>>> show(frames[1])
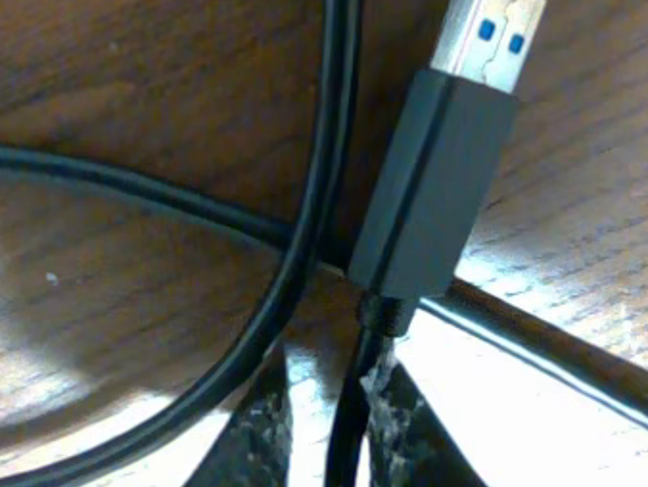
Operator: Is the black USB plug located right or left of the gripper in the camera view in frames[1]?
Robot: right
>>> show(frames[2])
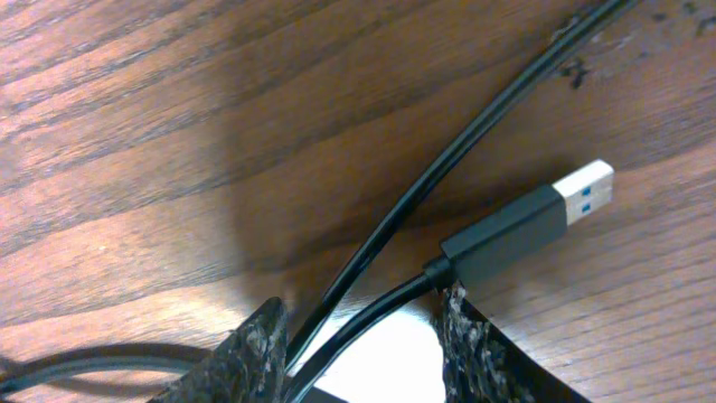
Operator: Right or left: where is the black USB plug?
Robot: right
